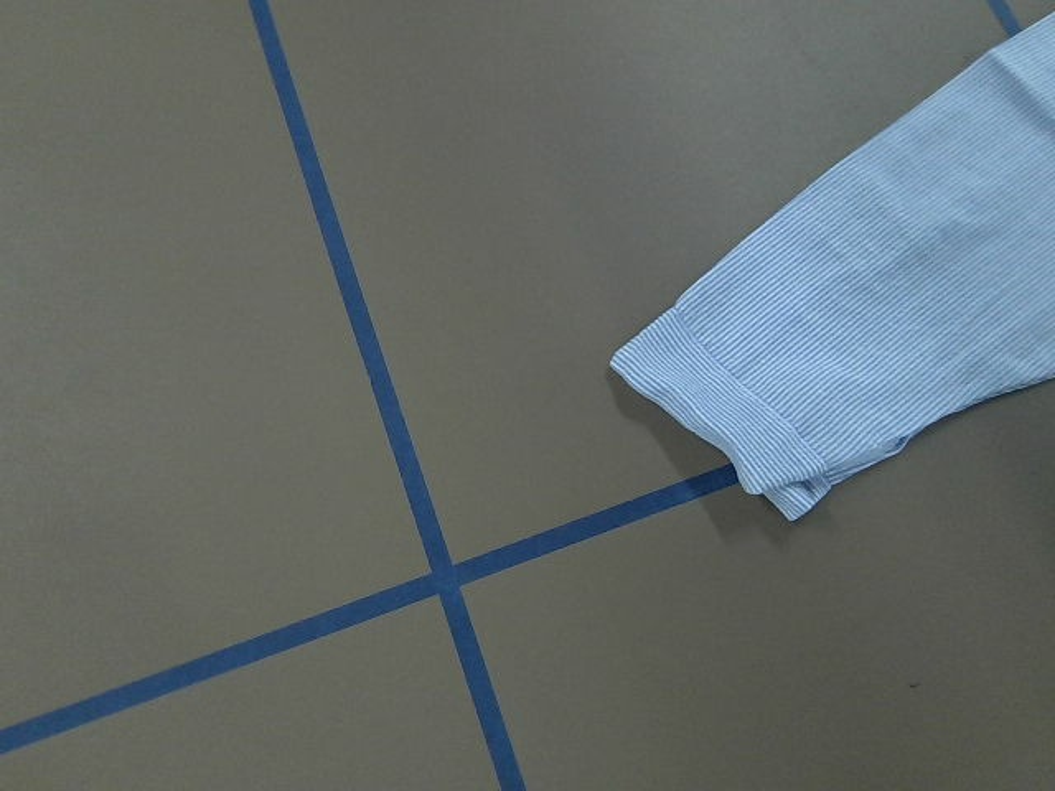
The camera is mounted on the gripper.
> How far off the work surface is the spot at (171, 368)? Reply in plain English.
Its height is 0.0 inches.
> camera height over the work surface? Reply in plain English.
The camera is at 14.1 inches.
